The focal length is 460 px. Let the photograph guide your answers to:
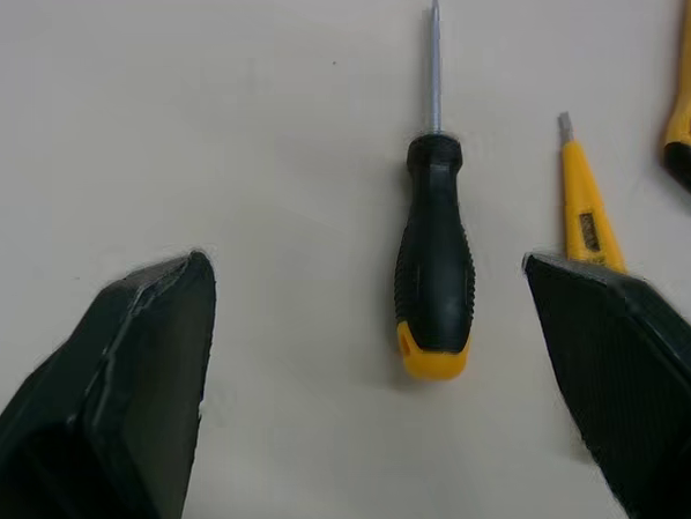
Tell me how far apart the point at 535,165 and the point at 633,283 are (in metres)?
0.121

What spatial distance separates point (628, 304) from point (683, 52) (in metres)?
0.189

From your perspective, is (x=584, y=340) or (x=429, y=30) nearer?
(x=584, y=340)

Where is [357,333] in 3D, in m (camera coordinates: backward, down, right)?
(-0.158, 0.026, 0.004)

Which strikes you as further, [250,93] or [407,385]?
[250,93]

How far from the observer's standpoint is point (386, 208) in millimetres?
175

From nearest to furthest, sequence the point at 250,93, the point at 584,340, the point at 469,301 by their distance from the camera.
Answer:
the point at 584,340, the point at 469,301, the point at 250,93

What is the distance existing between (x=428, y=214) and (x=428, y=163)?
2.1 cm

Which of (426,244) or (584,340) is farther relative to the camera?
(426,244)

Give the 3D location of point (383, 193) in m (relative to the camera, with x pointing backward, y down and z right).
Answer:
(-0.177, -0.026, 0.014)

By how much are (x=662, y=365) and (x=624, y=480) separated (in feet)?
0.071

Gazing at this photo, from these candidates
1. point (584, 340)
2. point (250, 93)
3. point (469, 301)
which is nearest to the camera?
point (584, 340)

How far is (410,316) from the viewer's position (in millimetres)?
144

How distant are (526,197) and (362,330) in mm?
82

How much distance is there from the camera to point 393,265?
167 millimetres

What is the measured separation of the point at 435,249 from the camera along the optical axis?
0.148 metres

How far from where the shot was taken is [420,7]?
0.205 m

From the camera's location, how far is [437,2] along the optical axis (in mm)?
205

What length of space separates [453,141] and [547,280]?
89 millimetres

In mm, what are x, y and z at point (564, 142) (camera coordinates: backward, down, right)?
(-181, -47, 88)

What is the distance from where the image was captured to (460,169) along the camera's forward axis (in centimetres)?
17.9

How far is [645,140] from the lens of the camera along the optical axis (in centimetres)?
18.0

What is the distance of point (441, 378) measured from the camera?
14.0 centimetres
